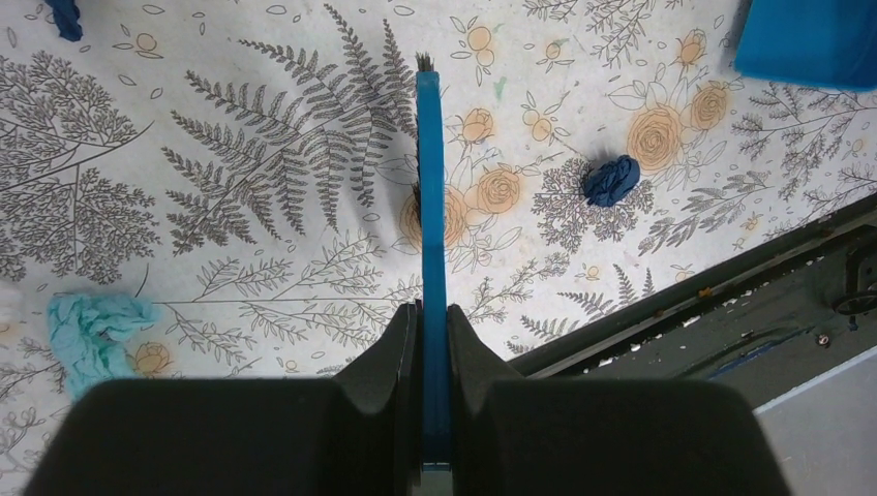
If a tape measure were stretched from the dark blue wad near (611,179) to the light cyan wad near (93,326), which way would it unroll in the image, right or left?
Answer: left
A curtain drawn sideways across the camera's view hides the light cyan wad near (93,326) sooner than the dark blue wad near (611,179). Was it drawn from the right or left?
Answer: left
